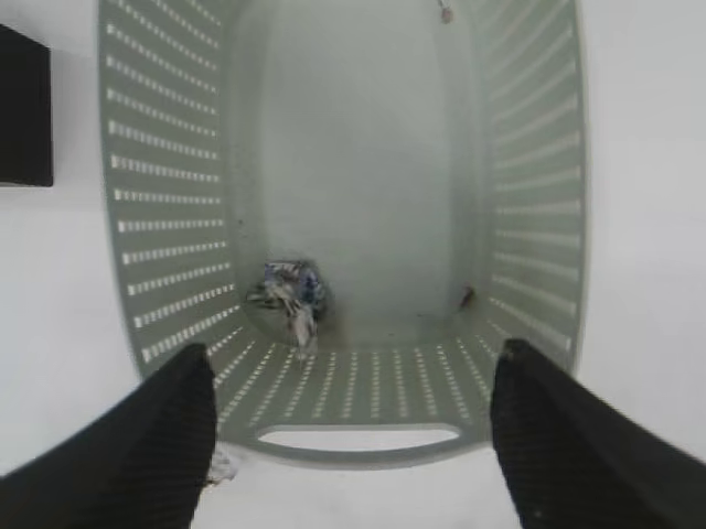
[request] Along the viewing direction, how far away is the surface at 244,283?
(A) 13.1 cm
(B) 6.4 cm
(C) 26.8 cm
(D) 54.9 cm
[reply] (C)
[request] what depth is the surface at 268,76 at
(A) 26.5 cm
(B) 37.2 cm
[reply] (A)
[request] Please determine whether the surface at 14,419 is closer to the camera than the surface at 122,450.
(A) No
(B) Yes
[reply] (A)
